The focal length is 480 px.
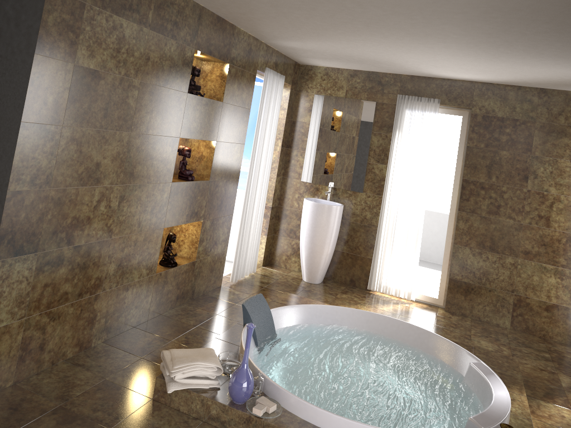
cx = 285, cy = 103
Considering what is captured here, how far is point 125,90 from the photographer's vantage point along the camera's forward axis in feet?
10.4

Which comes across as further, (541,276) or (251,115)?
(251,115)

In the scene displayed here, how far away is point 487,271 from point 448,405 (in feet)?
7.61

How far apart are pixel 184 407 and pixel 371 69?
3.98 metres

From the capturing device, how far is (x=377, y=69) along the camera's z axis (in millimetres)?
5584

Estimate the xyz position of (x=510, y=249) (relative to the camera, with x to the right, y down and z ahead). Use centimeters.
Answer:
(233, 151, 498)

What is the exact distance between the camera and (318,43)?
15.1 feet

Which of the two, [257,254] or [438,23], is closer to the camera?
[438,23]

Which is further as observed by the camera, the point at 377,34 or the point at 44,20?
the point at 377,34

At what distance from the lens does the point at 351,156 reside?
5698 mm

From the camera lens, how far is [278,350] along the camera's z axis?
3369 mm

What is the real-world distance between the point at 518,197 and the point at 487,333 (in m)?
1.39

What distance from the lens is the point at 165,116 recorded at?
11.8 feet

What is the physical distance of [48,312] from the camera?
2.79 m

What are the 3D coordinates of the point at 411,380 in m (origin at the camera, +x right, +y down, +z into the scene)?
(0.85, 1.87, 3.25)

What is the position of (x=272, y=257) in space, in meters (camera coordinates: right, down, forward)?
(-0.16, 1.89, 5.90)

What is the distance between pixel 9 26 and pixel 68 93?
460 millimetres

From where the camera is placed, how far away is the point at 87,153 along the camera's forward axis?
9.60ft

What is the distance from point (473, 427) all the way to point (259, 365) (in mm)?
1291

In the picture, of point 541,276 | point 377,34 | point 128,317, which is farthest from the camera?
point 541,276

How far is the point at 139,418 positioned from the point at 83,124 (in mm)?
1619

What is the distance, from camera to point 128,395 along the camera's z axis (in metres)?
2.70

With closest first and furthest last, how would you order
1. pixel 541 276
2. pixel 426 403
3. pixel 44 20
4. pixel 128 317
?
1. pixel 44 20
2. pixel 426 403
3. pixel 128 317
4. pixel 541 276
